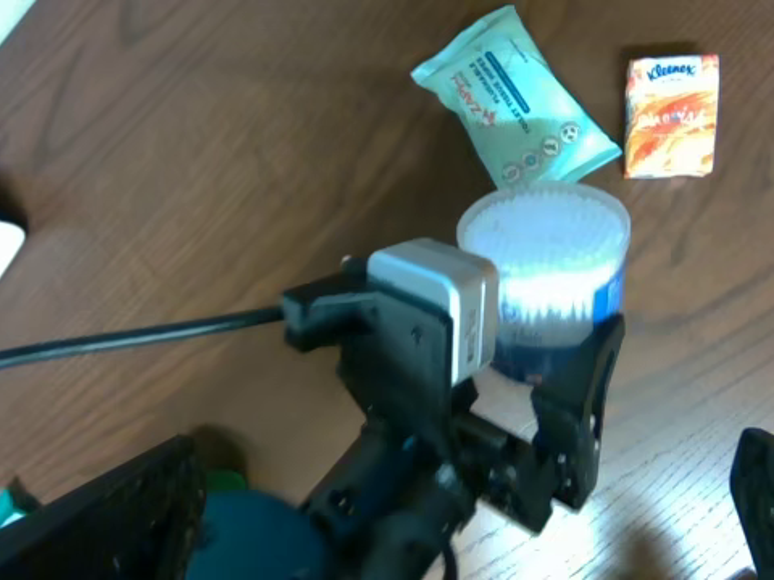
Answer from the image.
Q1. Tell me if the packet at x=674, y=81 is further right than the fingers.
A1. yes

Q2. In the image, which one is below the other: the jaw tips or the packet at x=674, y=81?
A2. The jaw tips appear below the packet at x=674, y=81 in the image.

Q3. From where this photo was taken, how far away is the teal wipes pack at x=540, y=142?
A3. It's roughly 348 mm from the lens.

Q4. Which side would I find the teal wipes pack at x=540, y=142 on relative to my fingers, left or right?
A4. Right, as far as I can tell.

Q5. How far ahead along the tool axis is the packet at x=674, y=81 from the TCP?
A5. Something like 278 mm.

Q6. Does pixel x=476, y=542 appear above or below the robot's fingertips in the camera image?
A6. Pixel x=476, y=542 appears below the robot's fingertips in the camera image.

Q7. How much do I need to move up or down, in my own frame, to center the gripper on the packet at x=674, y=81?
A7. Jog 54 mm up.

